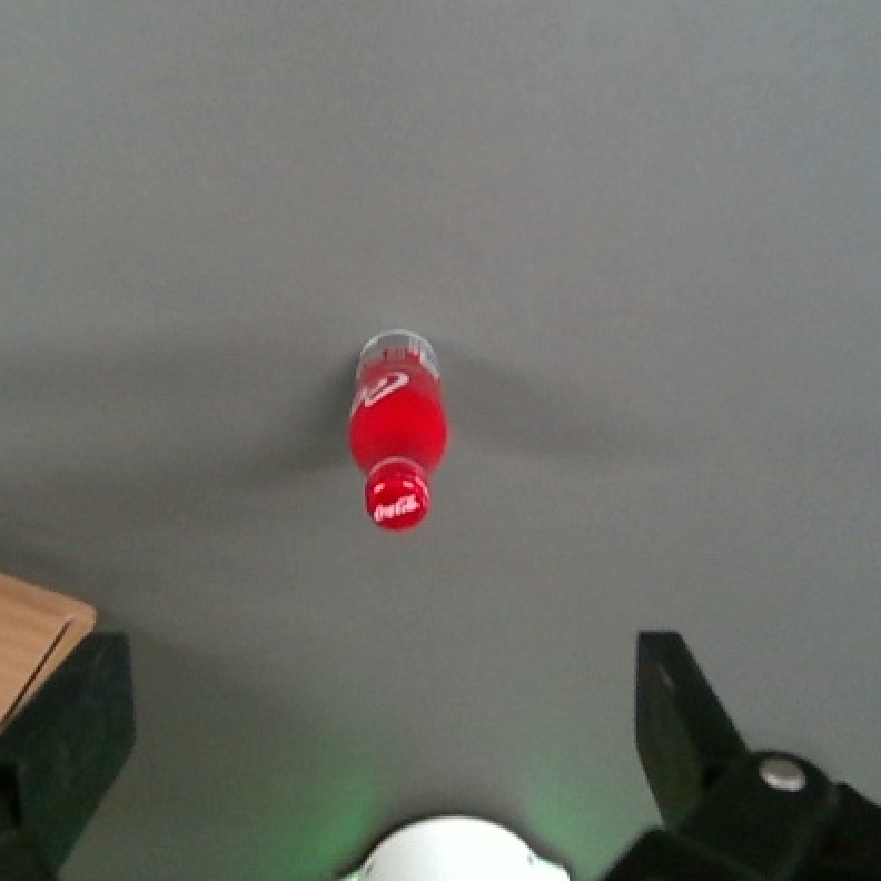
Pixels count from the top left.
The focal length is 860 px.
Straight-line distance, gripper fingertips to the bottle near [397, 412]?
10.8 in.
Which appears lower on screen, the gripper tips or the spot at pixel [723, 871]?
The spot at pixel [723, 871].
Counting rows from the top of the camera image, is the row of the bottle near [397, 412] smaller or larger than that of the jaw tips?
Smaller.
